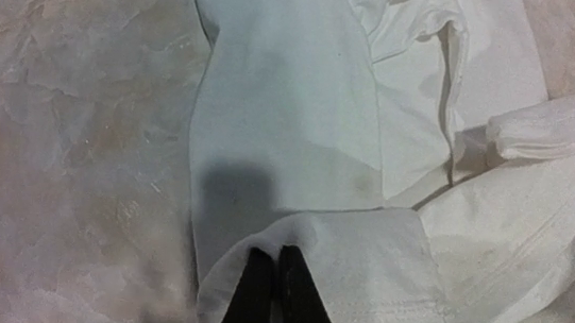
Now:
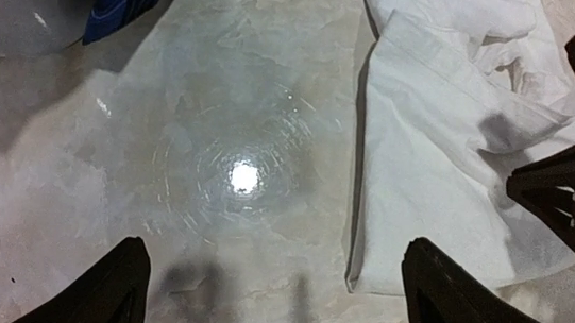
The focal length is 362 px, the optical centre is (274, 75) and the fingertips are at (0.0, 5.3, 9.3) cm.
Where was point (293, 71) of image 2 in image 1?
[87, 102]
